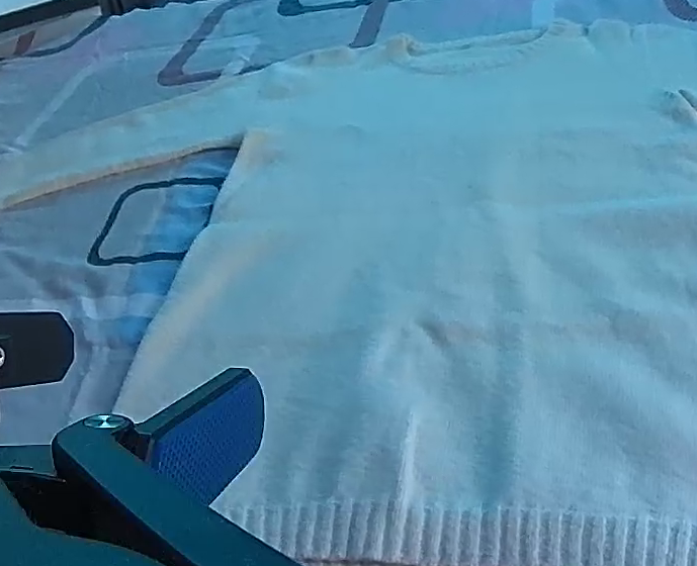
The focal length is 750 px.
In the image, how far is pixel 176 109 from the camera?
0.750m

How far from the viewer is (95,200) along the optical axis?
0.649 m

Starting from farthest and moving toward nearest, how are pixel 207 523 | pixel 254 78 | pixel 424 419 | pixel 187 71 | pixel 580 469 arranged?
1. pixel 187 71
2. pixel 254 78
3. pixel 424 419
4. pixel 580 469
5. pixel 207 523

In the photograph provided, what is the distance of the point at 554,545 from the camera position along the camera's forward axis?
0.997 feet

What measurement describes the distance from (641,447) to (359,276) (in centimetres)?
21.3

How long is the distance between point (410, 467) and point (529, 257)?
16.8cm

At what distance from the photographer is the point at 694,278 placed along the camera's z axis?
40.2 centimetres

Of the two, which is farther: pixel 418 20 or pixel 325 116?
pixel 418 20

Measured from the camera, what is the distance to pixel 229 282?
50.6 cm

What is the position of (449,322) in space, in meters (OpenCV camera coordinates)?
(0.057, 0.023, 0.425)

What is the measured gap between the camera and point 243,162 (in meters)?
0.620

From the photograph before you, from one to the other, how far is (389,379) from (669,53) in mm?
428

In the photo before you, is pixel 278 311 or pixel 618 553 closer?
pixel 618 553

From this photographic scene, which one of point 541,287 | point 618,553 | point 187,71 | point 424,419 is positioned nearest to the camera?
point 618,553

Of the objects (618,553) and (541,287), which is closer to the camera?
(618,553)

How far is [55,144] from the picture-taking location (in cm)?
75.4

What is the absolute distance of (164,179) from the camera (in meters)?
0.648

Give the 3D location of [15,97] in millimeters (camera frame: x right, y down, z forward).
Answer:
(-442, -222, 896)

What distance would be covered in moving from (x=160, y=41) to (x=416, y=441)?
74.5 centimetres

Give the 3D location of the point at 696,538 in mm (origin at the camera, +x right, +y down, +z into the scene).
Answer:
(143, 114, 287)

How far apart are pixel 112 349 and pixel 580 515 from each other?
1.028ft

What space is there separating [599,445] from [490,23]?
1.788 ft

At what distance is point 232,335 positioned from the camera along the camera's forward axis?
465mm
